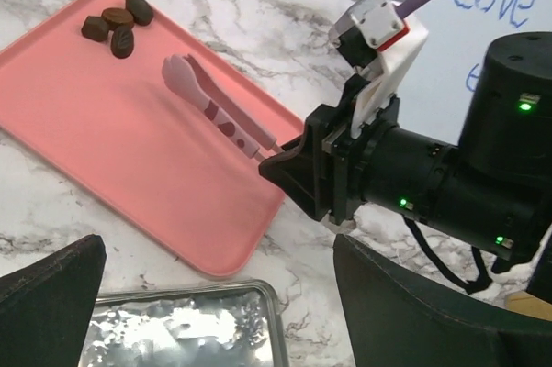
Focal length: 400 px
Operator: Tapping the pink tray located at (83, 103) on its right edge sends it which way, away from the centre or toward the centre of the image? Return JSON.
Robot: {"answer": "away from the centre"}
Operator: If the robot turned its wrist camera as little as possible so that the pink tray located at (83, 103) just slipped out of view, would it turn right or left? Return JSON.
Robot: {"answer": "right"}
